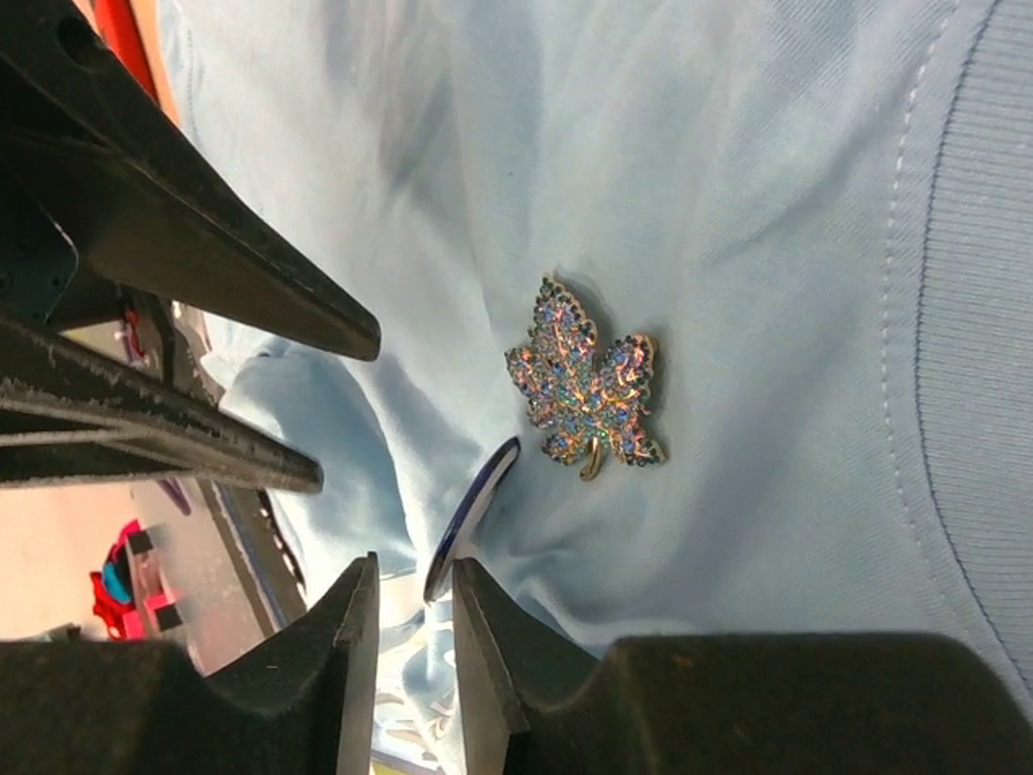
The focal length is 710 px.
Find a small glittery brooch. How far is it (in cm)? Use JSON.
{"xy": [587, 394], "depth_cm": 13.9}
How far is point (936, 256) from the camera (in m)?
0.083
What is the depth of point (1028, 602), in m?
0.082
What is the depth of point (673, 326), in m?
0.119
